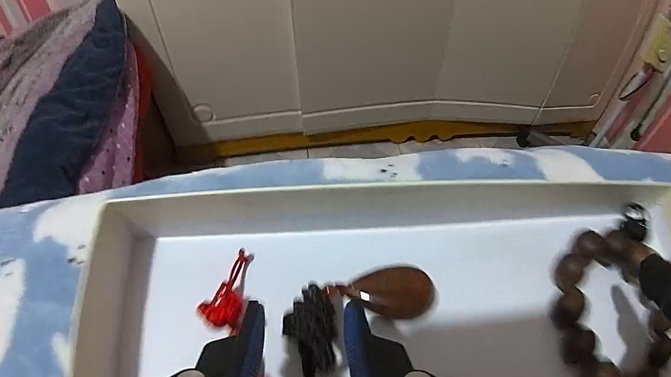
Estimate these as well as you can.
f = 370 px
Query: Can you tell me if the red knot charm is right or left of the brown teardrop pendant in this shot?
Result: left
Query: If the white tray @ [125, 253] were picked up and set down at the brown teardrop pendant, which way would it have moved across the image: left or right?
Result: right
